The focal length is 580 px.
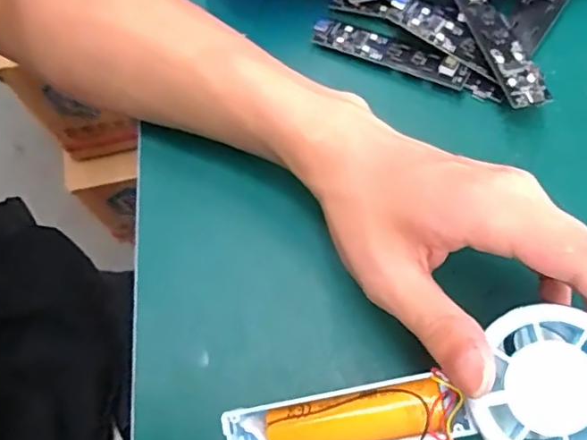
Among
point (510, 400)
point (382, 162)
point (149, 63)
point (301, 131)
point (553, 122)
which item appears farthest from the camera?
point (553, 122)

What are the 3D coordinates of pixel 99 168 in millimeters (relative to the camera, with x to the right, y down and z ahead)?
(-256, -65, 807)

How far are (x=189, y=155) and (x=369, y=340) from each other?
142 millimetres

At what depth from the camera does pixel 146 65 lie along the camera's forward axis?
11.31 inches

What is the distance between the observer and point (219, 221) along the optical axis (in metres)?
0.306

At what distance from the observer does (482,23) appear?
327 millimetres

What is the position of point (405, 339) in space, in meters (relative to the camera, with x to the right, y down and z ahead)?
(0.052, 0.056, 0.261)

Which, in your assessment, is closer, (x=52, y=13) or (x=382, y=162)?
(x=382, y=162)

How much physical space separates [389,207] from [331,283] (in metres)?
0.076

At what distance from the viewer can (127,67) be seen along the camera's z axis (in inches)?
11.47

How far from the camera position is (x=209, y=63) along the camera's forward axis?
277 millimetres

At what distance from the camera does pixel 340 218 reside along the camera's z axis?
9.09 inches

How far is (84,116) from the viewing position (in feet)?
2.464

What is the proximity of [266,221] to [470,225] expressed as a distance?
0.127 m

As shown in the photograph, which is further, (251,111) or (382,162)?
(251,111)

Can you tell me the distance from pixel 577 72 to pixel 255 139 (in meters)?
0.189

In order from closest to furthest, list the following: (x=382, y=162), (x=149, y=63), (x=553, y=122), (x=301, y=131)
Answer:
(x=382, y=162) → (x=301, y=131) → (x=149, y=63) → (x=553, y=122)

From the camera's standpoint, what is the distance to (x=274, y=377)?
0.868ft

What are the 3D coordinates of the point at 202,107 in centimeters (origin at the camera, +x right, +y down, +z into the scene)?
(-4.2, -5.1, 28.2)

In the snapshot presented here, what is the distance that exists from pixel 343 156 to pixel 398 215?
4.0 cm

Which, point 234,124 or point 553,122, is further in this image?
point 553,122

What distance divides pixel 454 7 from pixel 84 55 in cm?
20.0

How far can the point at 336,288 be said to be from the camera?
11.00 inches
